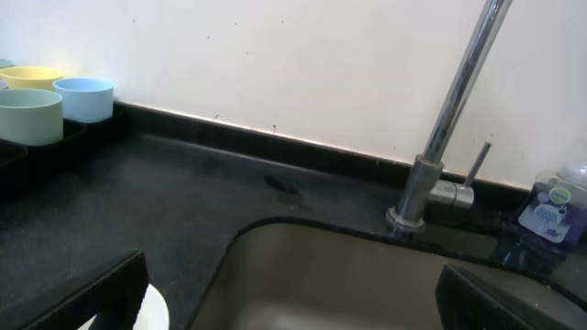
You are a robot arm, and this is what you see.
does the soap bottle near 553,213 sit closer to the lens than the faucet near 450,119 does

nope

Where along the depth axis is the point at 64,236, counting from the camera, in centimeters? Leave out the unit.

29.5

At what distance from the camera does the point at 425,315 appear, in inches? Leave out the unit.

12.1

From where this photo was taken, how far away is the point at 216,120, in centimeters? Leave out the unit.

51.7

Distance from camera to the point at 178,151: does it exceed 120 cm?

nope

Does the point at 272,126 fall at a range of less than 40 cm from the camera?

nope

